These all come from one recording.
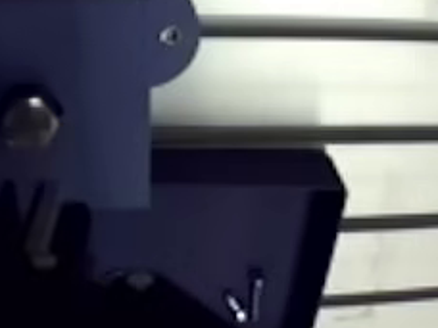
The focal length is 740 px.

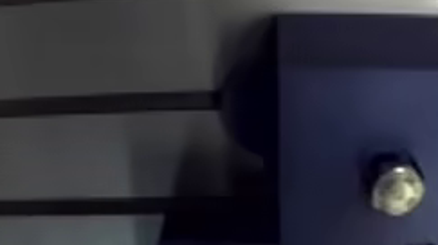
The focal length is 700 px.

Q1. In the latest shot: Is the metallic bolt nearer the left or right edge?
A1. right

